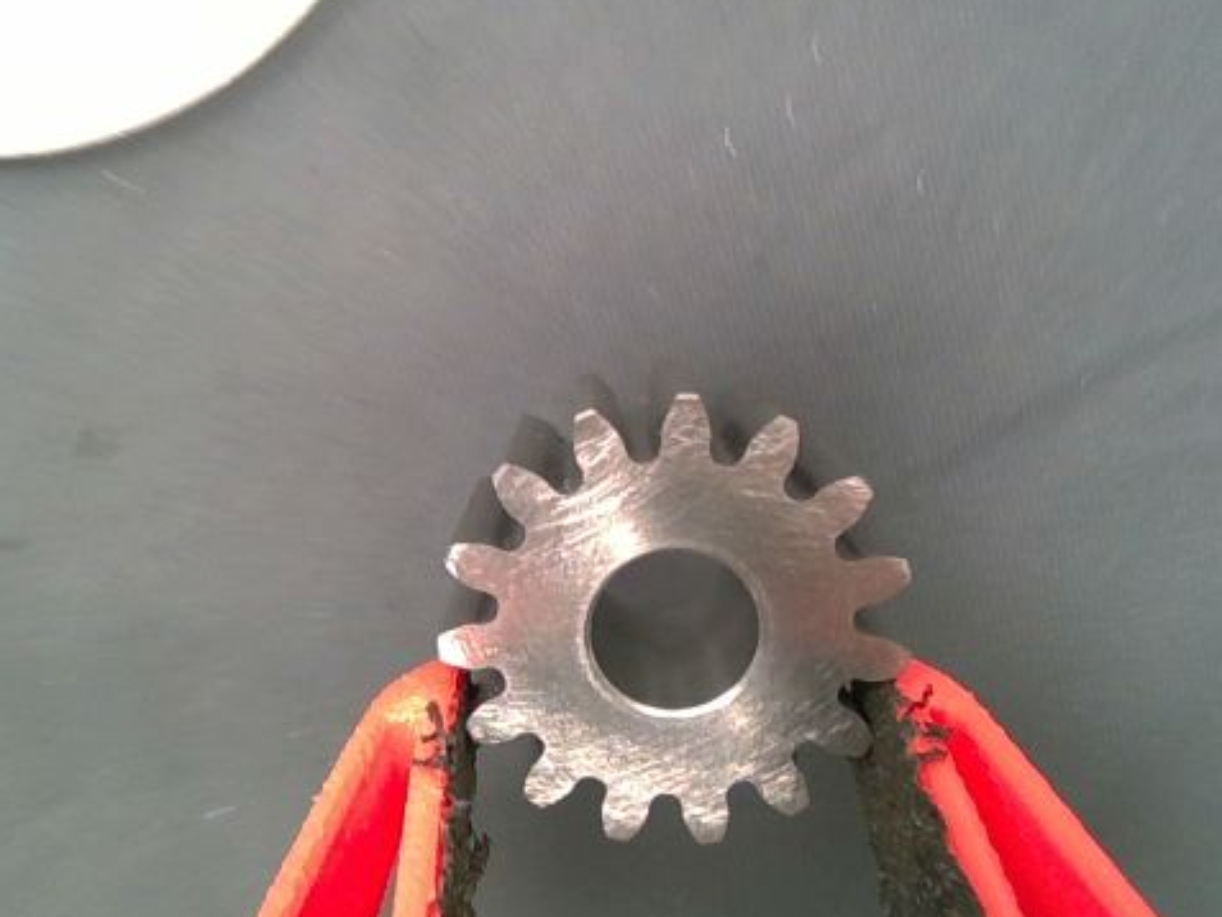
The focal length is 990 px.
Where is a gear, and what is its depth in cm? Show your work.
Pixel: (680, 500)
Edge pixels: (667, 791), (680, 395)
Size in the image = sqrt((680 - 667)^2 + (791 - 395)^2) = 396 px
True size ≈ 3.6 cm
Depth = focal length * true size / size in the image = 990 * 3.6 / 396 = 9.0 cm
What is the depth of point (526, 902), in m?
0.16
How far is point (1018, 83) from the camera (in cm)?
12.8
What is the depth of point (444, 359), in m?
0.14
